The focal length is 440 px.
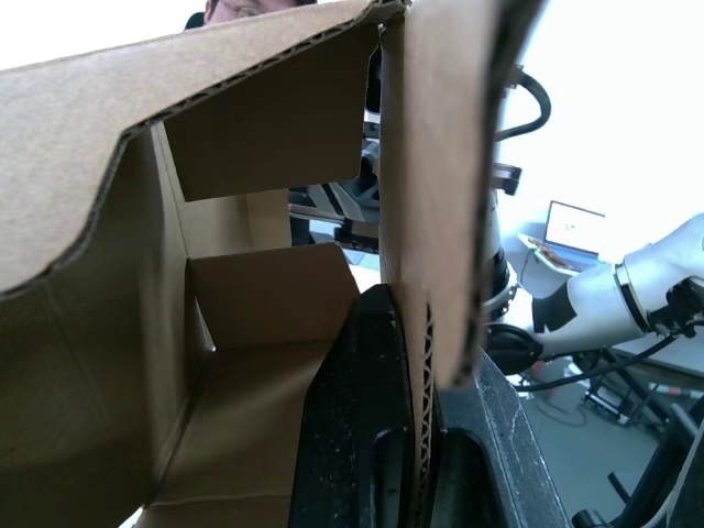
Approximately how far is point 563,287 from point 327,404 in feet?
1.232

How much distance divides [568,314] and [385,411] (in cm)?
35.6

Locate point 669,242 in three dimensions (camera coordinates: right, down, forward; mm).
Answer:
(239, -17, 323)

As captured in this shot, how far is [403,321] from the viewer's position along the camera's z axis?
0.243 ft

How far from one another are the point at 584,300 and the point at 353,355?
350 millimetres

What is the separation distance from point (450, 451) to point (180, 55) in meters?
0.063

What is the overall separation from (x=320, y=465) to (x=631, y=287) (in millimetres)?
359

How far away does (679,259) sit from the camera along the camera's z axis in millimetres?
311

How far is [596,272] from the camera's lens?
37.5 cm

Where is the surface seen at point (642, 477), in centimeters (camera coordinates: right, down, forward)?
(37.8, 27.8, 55.9)

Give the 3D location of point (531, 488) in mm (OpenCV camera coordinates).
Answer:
(24, 30, 56)

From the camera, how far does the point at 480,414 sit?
6.2 cm

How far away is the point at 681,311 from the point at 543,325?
0.328 ft

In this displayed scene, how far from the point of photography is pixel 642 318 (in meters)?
0.331

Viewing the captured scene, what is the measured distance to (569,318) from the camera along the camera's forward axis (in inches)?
14.43

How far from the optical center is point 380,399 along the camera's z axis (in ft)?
0.207

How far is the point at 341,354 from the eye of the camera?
0.071 meters

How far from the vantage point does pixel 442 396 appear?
0.062 meters
